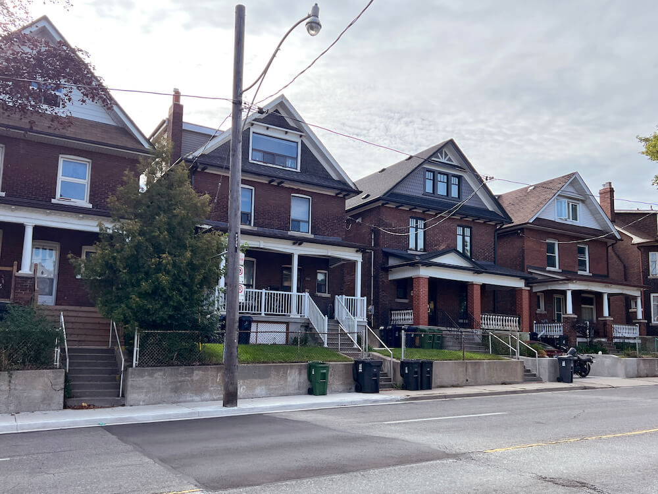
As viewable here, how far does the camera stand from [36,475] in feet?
26.0

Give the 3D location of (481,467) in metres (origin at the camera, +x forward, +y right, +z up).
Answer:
(8.20, 2.07, -2.97)

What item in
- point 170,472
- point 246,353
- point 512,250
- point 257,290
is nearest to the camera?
point 170,472

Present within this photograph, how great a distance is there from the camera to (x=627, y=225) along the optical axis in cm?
4206

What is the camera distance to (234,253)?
15.3m

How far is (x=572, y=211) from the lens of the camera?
36.7 metres

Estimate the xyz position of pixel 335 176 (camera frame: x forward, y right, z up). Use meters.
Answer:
(28.12, 0.29, 3.25)

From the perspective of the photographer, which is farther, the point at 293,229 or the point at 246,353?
the point at 293,229

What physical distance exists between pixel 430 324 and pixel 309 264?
23.6ft

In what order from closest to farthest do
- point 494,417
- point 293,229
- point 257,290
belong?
1. point 494,417
2. point 257,290
3. point 293,229

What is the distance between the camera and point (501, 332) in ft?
90.1

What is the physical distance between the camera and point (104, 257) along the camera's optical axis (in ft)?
51.7

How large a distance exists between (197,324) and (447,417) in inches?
287

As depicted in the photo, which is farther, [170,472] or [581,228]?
[581,228]

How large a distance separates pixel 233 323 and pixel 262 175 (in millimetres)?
11510

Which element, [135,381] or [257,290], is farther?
[257,290]

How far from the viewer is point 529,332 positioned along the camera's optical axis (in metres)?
30.3

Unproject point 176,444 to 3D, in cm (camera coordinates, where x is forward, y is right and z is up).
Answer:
(1011, -254, -330)

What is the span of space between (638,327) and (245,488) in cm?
3324

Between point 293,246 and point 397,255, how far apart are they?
246 inches

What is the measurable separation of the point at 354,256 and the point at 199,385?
10.6 m

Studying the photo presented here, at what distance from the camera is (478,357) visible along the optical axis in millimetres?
22562

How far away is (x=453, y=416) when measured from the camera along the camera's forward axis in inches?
536
